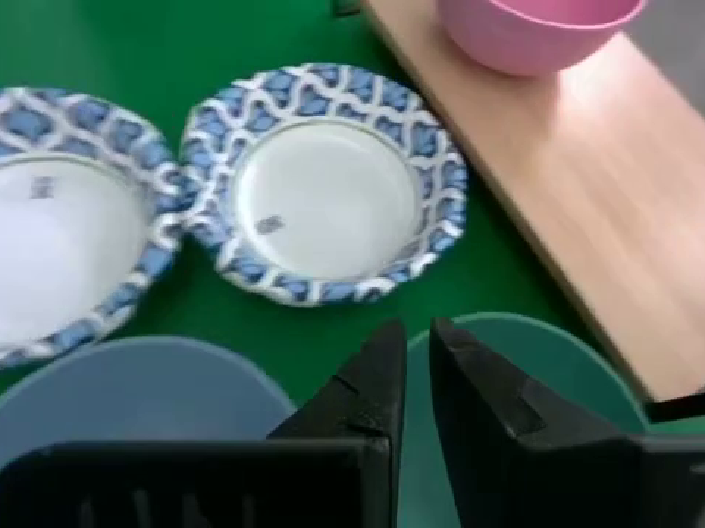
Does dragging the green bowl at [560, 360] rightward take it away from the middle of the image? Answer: yes
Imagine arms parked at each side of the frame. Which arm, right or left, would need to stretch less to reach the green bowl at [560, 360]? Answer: right
